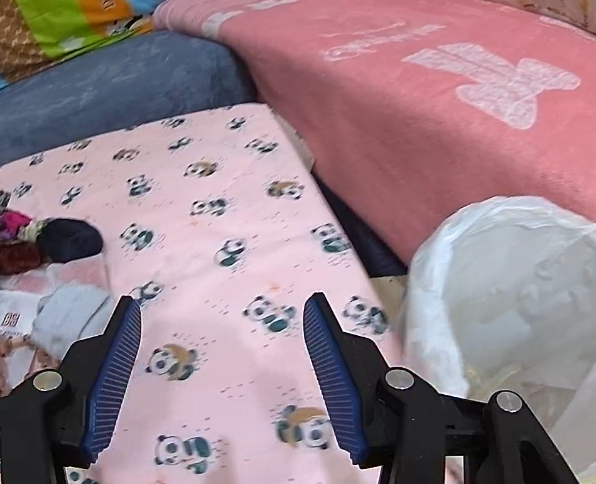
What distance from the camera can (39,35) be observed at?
734 millimetres

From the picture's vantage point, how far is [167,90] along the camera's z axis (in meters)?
0.702

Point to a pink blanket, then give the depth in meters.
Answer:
(502, 114), 0.387 meters

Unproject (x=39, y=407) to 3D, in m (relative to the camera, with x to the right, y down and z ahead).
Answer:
(-0.051, 0.036, 0.062)

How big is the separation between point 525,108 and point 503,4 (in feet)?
2.127

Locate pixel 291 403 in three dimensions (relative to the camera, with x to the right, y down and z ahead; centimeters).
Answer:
(-0.1, 10.3, 23.3)

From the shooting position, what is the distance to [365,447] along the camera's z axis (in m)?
0.072

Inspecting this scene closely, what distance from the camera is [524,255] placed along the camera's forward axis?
34.0 cm

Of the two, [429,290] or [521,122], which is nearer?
[429,290]

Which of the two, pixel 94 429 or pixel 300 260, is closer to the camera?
pixel 94 429

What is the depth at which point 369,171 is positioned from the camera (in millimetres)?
553

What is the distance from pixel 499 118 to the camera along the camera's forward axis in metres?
0.383

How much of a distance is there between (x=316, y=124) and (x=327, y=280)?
0.381m

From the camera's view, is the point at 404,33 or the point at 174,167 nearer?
the point at 174,167

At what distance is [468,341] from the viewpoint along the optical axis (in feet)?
1.364

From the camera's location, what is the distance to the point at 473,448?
75 mm

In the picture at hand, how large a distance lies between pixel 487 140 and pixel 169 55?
67.8cm

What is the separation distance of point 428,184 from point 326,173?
0.228 metres

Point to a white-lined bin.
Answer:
(540, 328)
